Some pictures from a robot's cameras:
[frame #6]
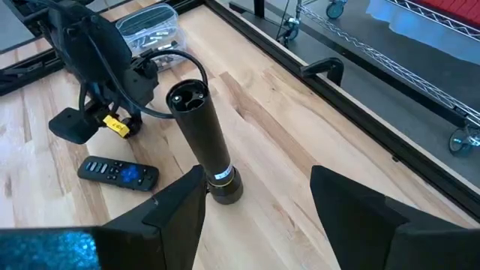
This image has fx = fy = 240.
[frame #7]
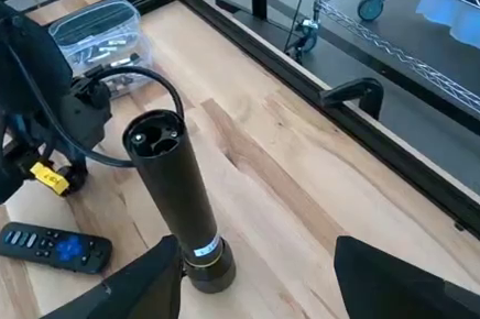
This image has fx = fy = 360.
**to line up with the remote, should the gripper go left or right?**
Left

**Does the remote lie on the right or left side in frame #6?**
Left

